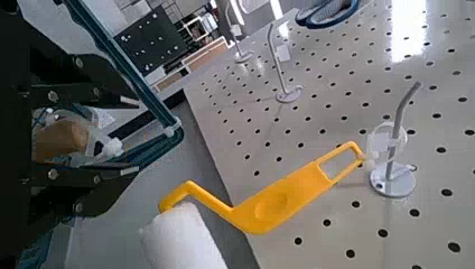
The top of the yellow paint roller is 0.092 meters above the table.
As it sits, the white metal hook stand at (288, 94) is 0.031 meters tall.
